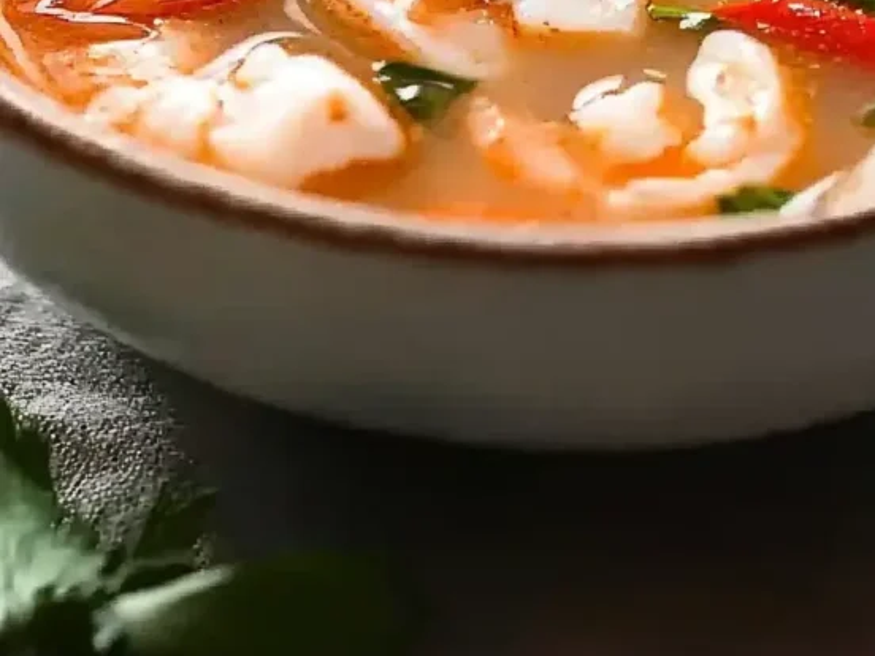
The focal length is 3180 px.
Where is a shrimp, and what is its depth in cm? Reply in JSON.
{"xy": [229, 102], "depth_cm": 36.1}
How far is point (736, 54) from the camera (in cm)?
37.6
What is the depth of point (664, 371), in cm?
32.6
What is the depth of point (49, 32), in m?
0.379
